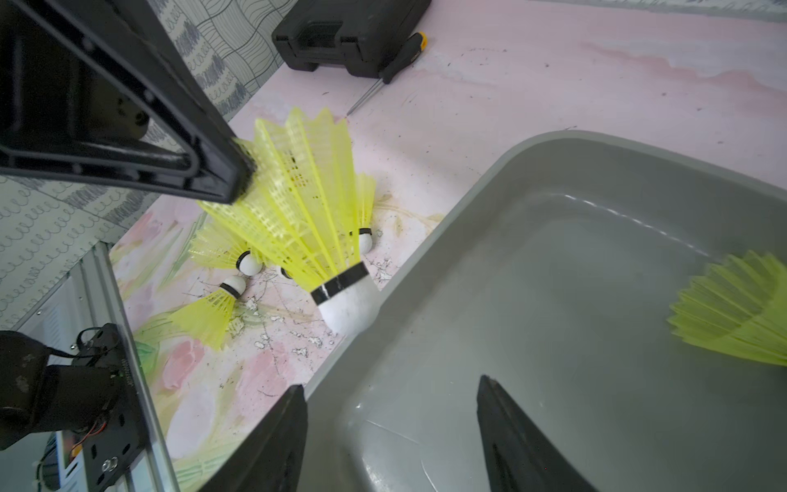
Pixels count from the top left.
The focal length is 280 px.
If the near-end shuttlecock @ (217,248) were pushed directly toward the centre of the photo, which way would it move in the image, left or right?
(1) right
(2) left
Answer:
(1) right
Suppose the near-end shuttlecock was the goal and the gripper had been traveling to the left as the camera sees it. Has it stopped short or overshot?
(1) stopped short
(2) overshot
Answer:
(1) stopped short
